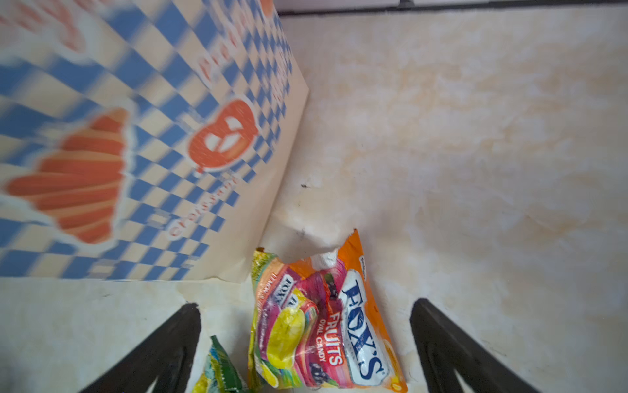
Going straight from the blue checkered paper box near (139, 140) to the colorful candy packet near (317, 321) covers 18.7 centimetres.
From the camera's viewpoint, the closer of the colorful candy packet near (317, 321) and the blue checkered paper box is the blue checkered paper box.
